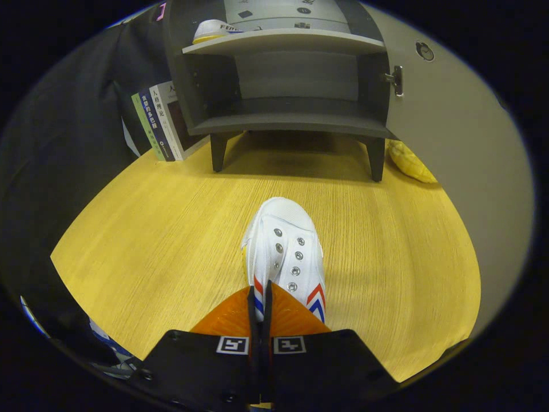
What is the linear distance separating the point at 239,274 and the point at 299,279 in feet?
0.321

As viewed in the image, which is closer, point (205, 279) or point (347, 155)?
point (205, 279)

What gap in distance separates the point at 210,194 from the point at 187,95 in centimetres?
21.6

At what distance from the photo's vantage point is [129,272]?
0.215 meters

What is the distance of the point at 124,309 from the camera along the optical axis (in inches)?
6.56

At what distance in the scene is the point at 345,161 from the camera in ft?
1.251

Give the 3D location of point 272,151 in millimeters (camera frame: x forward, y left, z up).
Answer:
(426, 4, 146)

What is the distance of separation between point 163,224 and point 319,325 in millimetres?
303

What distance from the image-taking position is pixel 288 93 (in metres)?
0.415

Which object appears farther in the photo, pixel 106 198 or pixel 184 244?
pixel 106 198

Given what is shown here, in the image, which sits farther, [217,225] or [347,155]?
[347,155]

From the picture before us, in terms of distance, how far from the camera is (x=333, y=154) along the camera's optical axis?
40.3cm

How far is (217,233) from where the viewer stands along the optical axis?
26.6cm

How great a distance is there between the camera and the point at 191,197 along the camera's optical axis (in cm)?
33.1

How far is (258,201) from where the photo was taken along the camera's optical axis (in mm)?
309

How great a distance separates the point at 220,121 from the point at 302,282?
31.5cm

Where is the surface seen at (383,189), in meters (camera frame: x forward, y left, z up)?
(0.312, -0.207, 0.038)

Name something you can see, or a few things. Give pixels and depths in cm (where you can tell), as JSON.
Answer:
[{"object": "white canvas shoe", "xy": [286, 245]}, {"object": "shoe cabinet", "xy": [286, 123], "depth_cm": 25.8}]
